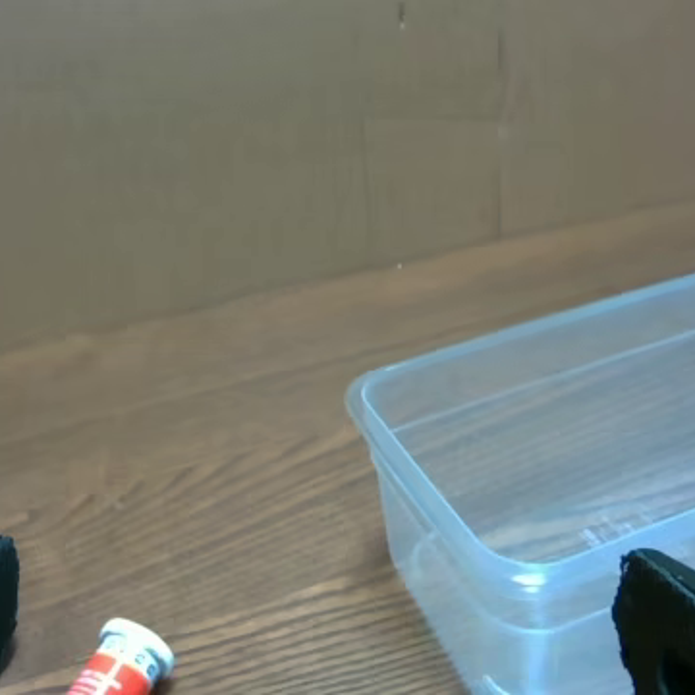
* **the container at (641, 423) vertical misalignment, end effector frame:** down by 122 mm
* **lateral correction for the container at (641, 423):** right
